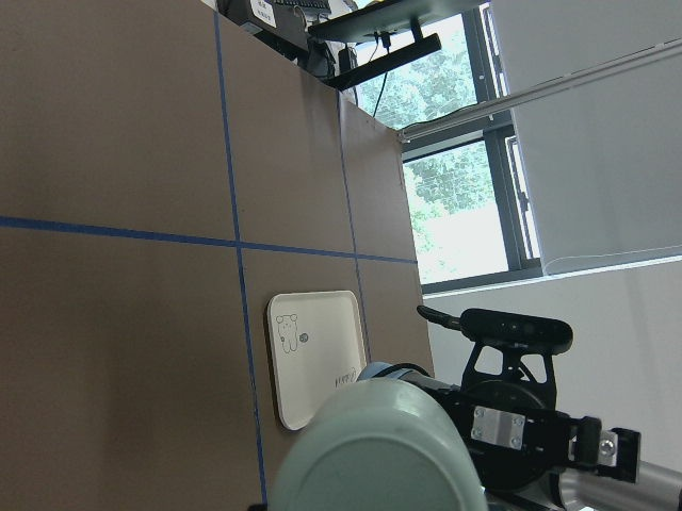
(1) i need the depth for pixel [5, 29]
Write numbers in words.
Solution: Fifty-one centimetres
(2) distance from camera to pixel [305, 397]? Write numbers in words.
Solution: Eighty-five centimetres
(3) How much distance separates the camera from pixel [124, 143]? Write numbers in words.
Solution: Sixty-two centimetres
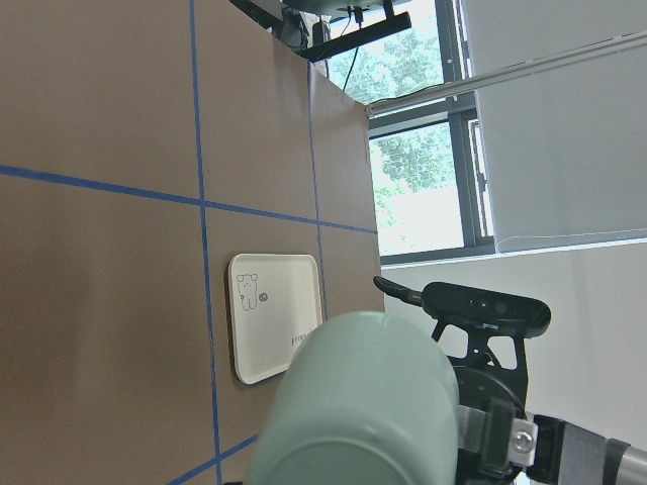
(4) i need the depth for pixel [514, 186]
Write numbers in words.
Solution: Two hundred twenty-six centimetres
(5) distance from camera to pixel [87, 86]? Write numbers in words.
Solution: Fifty-eight centimetres
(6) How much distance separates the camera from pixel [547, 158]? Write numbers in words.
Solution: Two hundred eighteen centimetres
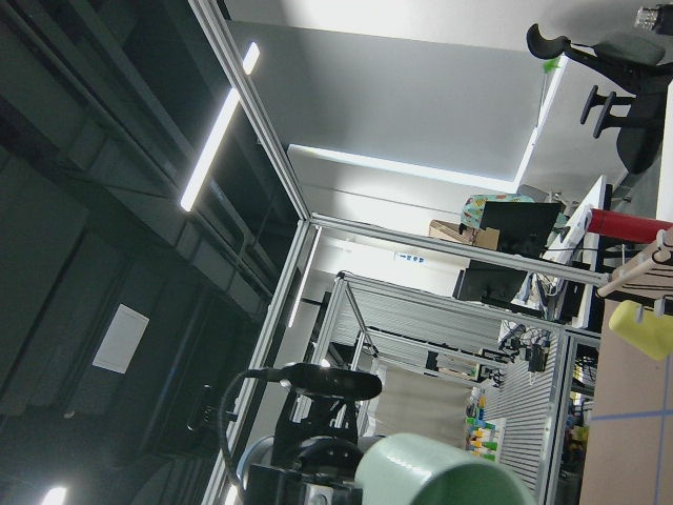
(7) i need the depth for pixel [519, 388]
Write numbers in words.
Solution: Two hundred forty centimetres
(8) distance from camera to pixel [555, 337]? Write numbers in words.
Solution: One hundred ninety-five centimetres
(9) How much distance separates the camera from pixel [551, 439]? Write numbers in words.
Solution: One hundred seventy-five centimetres
